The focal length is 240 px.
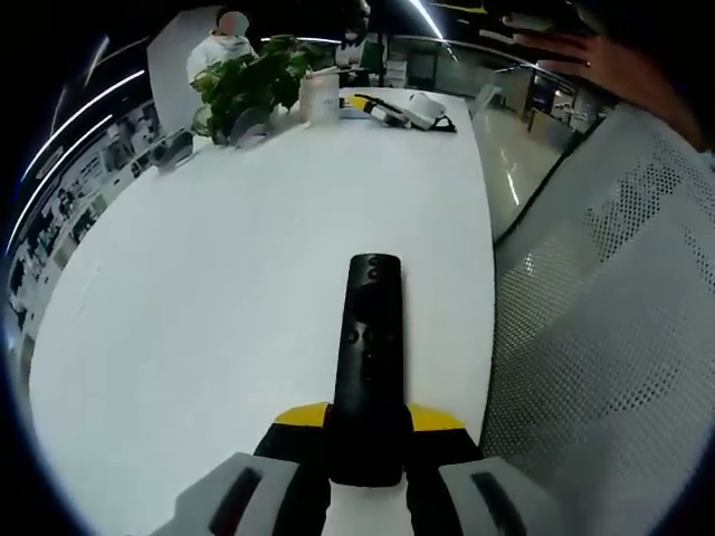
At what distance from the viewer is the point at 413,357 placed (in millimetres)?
140

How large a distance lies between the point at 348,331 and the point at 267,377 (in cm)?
6.4

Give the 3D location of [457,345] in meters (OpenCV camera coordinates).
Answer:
(0.057, 0.039, 0.143)

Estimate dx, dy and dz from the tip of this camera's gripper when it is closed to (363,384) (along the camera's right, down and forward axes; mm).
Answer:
(0, -4, -19)

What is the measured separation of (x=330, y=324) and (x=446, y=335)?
7.8 cm

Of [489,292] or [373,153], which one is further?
[373,153]

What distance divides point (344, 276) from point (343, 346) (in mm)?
70

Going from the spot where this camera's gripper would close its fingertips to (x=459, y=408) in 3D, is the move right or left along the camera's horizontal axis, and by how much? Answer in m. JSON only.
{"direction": "right", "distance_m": 0.056}

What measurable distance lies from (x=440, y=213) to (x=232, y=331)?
216mm

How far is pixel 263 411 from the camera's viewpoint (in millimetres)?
119

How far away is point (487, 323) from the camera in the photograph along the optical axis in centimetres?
15.2

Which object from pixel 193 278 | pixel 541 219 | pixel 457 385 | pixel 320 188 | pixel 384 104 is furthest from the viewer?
pixel 384 104

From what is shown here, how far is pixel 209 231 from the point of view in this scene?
0.731 ft

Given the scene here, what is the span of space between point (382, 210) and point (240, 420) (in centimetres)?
21.7

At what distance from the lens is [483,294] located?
0.17 m

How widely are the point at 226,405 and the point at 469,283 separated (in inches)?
7.77

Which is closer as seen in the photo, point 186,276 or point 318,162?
point 186,276

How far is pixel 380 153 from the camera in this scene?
31.8cm

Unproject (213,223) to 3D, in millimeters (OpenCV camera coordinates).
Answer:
(-187, -75, 232)

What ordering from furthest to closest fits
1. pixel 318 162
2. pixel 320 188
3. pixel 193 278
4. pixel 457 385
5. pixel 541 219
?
pixel 318 162 > pixel 320 188 > pixel 193 278 > pixel 541 219 > pixel 457 385

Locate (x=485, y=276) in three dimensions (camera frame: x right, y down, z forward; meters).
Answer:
(0.094, -0.008, 0.176)

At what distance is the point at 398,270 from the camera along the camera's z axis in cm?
16.0

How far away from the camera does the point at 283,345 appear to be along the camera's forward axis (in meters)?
0.15

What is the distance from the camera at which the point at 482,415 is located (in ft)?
0.38

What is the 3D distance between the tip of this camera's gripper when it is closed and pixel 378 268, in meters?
0.07

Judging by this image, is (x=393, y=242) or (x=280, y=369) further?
(x=393, y=242)

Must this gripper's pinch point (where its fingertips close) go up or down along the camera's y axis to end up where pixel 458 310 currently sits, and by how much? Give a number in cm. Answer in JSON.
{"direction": "up", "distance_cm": 3.3}
